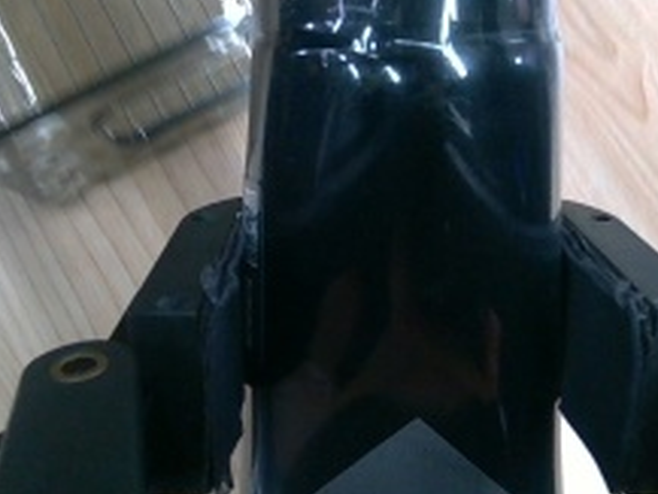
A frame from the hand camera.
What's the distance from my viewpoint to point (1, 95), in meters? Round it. ~0.22 m
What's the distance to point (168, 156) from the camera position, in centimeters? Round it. ~23 cm
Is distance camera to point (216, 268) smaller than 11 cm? yes
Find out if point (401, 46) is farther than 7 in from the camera no
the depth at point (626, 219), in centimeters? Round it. ~23 cm
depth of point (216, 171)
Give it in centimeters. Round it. ~23 cm
